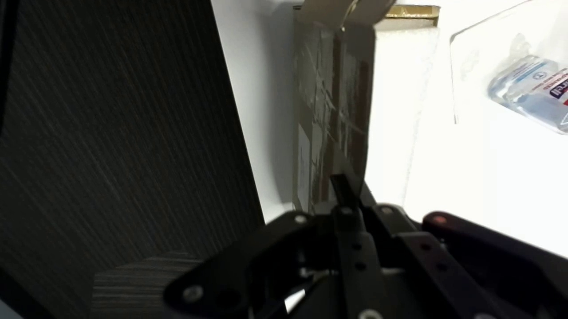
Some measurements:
the dark floor at [133, 133] distance to camera ... 119.2 centimetres
the spot at [94, 177] distance to camera ... 126.0 centimetres
the spot at [394, 280] distance to camera ... 9.2 centimetres
